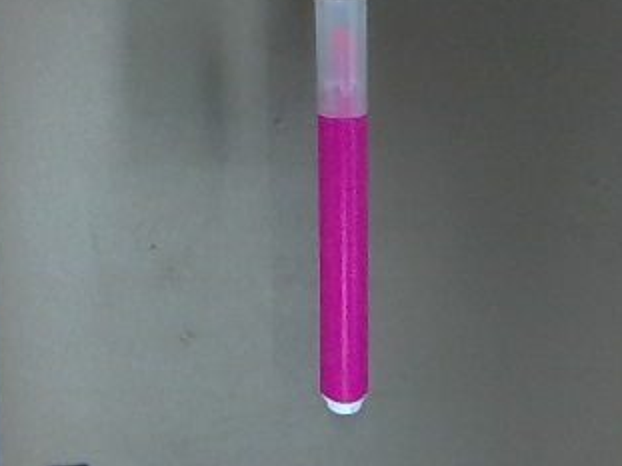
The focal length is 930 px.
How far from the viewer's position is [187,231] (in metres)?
0.297

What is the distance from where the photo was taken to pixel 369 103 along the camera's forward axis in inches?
11.29

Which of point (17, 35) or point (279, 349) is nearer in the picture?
point (17, 35)

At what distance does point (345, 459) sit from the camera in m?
0.325

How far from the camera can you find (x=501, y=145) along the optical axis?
293 millimetres

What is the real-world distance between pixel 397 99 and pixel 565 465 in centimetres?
14.3

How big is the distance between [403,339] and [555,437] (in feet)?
0.214

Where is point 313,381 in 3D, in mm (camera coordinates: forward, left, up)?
(316, -1, -49)

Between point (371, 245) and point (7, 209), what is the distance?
116 mm

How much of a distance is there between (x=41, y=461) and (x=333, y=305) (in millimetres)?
114

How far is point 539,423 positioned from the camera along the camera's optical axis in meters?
0.325

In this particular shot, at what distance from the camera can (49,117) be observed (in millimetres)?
282

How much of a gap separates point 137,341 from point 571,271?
0.473ft

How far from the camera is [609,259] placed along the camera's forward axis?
1.008ft

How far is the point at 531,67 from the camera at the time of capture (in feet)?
0.937

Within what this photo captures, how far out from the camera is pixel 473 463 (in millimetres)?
328

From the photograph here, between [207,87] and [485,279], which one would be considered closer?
[207,87]

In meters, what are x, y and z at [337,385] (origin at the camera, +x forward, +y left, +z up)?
(0.302, -0.008, -0.048)

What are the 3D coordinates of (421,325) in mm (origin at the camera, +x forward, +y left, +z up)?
(311, -36, -30)

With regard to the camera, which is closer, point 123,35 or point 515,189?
point 123,35

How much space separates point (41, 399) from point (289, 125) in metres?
0.123
